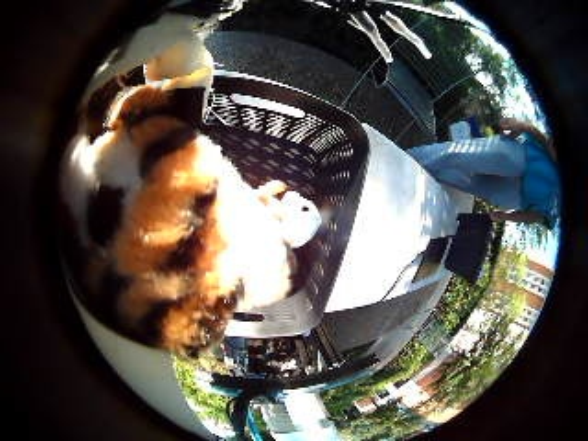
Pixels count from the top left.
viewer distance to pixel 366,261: 39.3cm
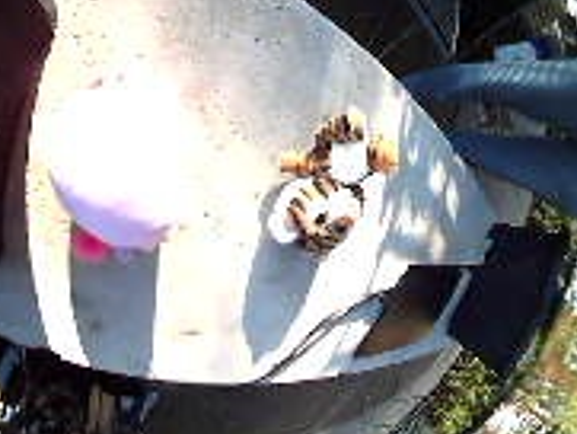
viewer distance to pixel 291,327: 38.5cm
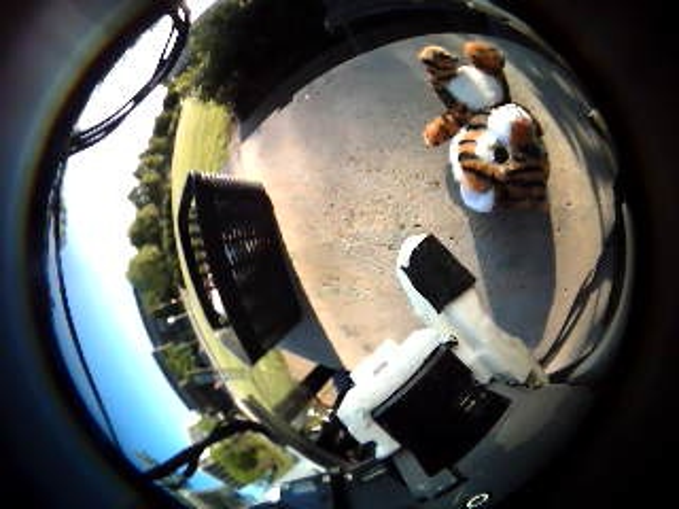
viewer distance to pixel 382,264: 20.6cm
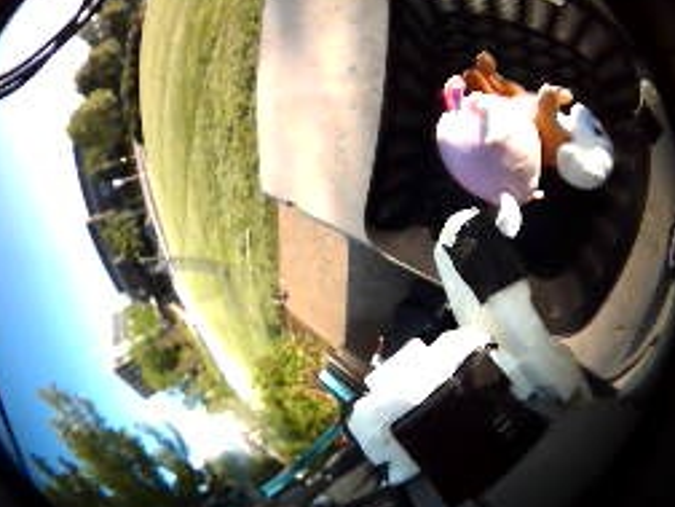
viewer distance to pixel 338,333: 169.5cm
